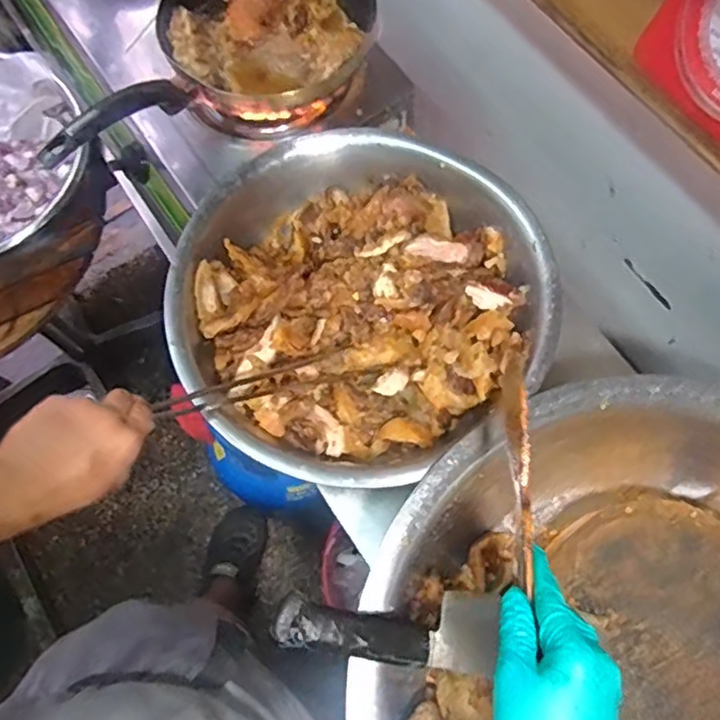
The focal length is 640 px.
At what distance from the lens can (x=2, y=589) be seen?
1462 millimetres

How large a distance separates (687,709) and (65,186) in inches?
39.26

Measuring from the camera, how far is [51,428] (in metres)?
0.486

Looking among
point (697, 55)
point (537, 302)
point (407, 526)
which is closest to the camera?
point (697, 55)

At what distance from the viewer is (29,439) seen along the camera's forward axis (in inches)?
18.95

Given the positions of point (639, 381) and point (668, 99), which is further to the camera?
point (639, 381)

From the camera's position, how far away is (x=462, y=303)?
712 millimetres

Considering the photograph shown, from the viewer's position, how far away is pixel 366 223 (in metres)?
0.777

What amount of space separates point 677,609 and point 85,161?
953 mm

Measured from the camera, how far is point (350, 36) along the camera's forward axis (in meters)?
0.792

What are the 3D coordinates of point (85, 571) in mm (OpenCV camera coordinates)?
(-654, 503, 1513)

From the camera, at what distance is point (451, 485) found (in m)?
0.612

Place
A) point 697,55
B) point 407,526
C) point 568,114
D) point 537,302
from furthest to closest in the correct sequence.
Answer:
point 568,114 > point 537,302 > point 407,526 > point 697,55

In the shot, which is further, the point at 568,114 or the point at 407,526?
the point at 568,114

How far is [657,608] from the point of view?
63.3 centimetres

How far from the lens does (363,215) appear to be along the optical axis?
0.777 m

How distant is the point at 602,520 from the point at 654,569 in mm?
70

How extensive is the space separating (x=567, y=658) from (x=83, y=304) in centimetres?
165.8

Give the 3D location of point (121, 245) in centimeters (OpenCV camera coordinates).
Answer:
(-71.8, -34.4, 191.6)

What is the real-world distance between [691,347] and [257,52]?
2.398 feet

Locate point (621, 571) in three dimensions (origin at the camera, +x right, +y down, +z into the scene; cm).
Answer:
(26.4, 21.3, 64.2)

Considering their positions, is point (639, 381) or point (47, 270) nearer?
point (639, 381)
